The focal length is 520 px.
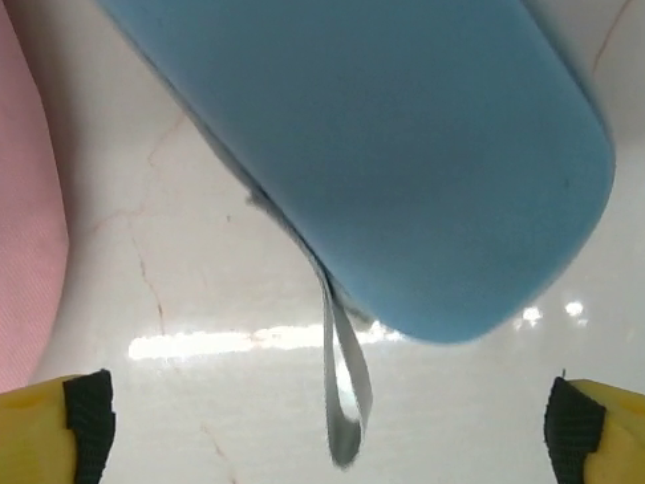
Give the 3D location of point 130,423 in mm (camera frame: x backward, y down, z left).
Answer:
(-191, 66, 70)

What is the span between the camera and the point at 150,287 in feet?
0.57

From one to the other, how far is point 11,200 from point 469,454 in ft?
0.53

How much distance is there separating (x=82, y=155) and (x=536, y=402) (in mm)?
164

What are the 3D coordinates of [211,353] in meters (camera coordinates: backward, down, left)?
(-0.178, 0.038, 0.037)

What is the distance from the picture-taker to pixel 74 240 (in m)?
0.17

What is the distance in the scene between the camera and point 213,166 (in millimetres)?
158

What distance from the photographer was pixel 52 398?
0.08m

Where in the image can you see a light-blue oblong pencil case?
[339,98]

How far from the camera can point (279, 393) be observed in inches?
7.08

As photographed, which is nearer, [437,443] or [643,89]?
[643,89]

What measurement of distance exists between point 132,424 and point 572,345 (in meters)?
0.15

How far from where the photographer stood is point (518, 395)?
16.9 centimetres

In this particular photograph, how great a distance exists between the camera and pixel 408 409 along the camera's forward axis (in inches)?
6.91

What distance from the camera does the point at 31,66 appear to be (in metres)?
0.15

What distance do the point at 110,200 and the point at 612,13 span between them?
0.15 metres

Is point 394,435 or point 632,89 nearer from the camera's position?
point 632,89

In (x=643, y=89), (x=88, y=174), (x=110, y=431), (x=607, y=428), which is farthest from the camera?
(x=88, y=174)
